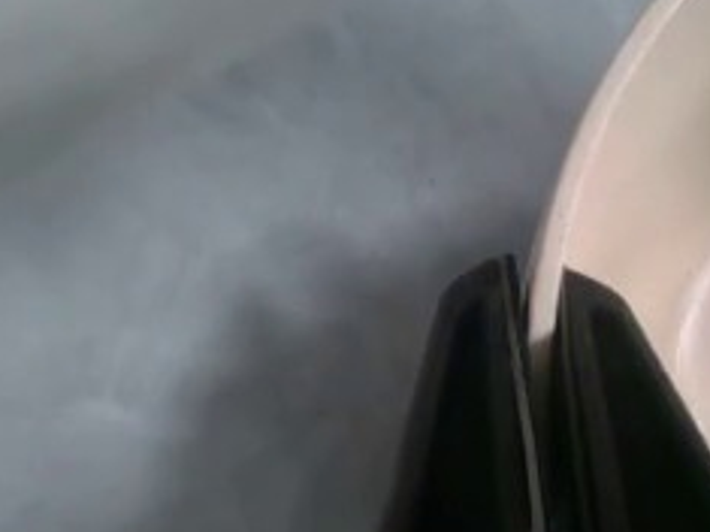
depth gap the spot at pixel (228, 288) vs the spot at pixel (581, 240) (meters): 0.570
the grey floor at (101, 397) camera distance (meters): 0.686
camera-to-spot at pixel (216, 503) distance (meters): 0.691
